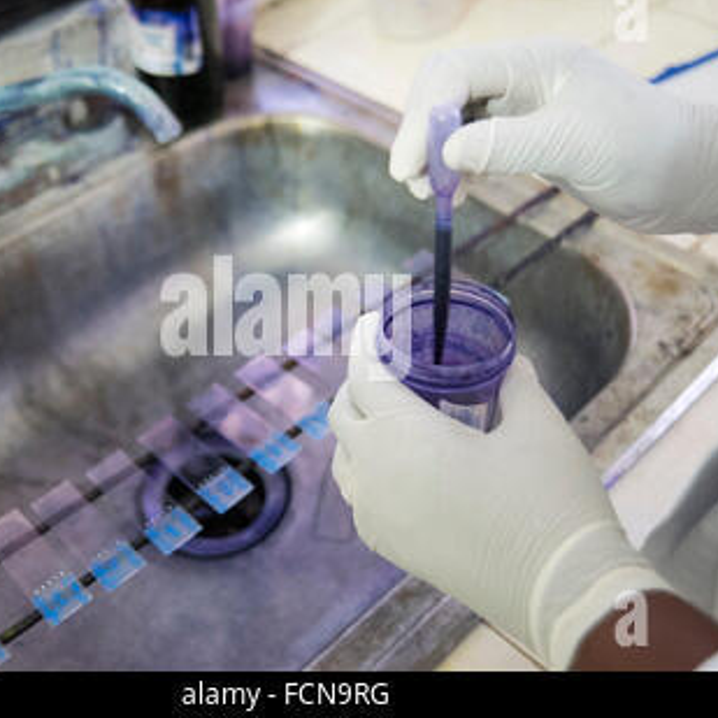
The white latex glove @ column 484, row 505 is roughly 4 in across.
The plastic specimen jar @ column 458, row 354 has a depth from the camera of 25 in.
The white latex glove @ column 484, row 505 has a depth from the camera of 24 in.
